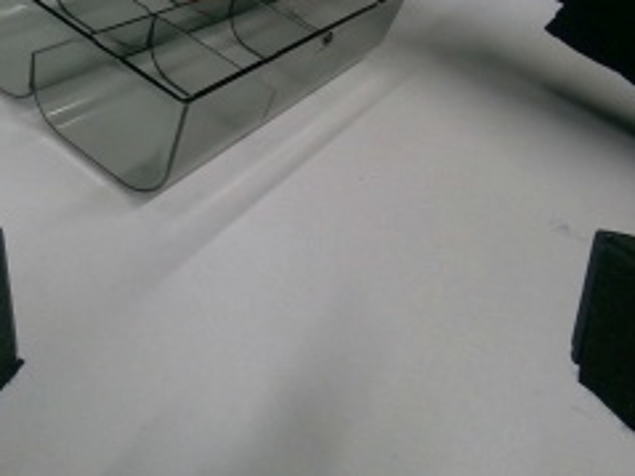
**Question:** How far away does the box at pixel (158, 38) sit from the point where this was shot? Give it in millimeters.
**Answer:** 230 millimeters

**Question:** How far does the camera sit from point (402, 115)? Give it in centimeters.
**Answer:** 29.2 centimeters

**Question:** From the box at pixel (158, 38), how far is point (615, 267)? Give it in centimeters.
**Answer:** 20.2 centimeters

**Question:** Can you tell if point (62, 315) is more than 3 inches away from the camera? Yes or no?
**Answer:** yes

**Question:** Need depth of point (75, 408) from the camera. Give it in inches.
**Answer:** 5.4 inches

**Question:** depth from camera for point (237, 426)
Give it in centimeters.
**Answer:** 15.0 centimeters

